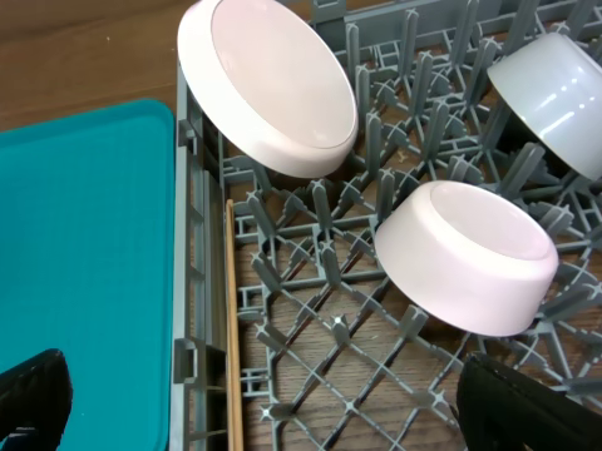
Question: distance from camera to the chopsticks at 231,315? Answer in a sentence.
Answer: Looking through the camera, the chopsticks at 231,315 is about 0.348 m away.

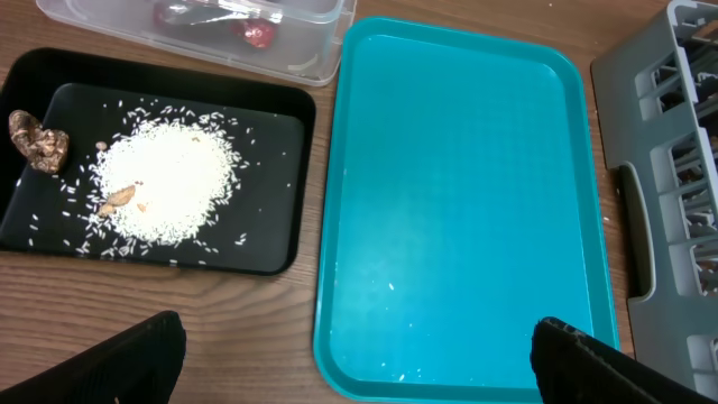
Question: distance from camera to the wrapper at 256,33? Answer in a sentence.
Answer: Looking through the camera, the wrapper at 256,33 is about 0.372 m away.

